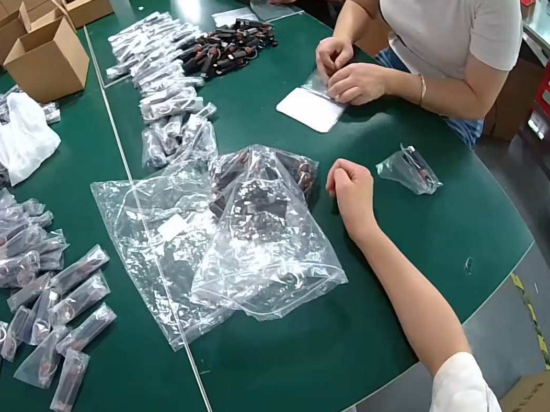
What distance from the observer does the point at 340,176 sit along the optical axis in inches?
17.08

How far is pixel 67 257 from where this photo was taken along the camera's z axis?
0.427 m

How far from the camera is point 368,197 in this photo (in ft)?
1.411

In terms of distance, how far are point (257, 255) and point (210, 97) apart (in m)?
0.358

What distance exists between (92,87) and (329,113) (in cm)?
56.7

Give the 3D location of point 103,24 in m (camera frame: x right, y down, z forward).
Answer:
(-0.564, -0.671, 0.902)

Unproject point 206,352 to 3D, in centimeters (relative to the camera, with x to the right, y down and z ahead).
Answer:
(-7.6, 18.6, 37.1)

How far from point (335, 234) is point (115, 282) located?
0.321m

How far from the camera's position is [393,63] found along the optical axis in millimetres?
728

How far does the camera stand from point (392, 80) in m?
0.544

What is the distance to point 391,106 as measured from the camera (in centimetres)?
59.4

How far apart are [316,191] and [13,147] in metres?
0.606

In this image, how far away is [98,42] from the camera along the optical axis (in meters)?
0.824

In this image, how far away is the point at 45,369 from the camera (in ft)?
1.042

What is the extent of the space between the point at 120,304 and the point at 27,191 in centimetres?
34.4

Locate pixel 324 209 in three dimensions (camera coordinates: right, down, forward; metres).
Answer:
(0.074, 0.005, 0.469)

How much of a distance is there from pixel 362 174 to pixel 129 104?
49.6 centimetres

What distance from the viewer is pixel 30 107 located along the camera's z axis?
510mm
